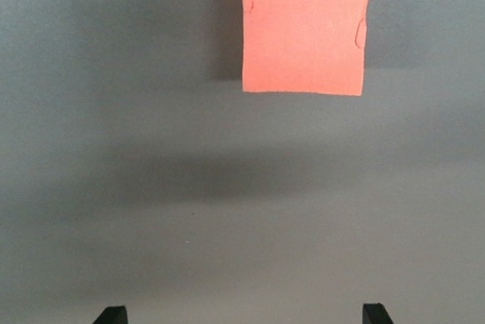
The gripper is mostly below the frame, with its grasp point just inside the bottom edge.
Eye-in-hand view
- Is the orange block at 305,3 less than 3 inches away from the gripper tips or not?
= Nope
